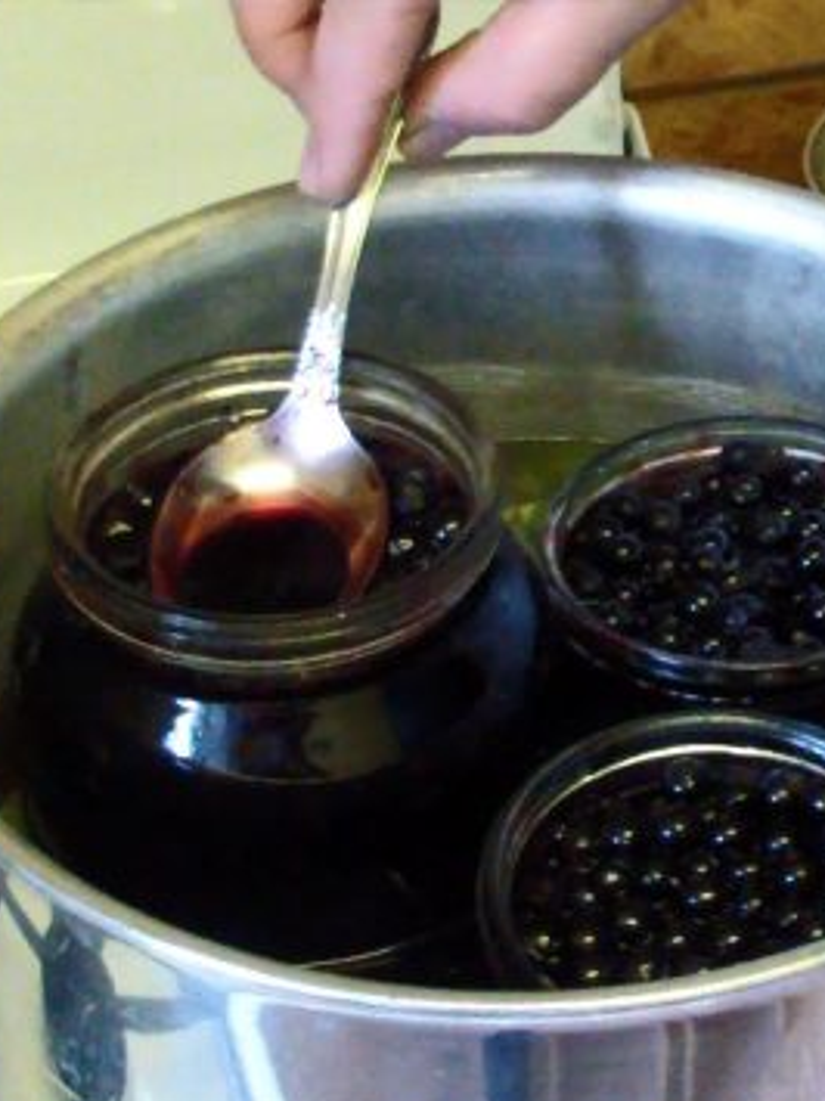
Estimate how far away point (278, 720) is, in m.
0.45
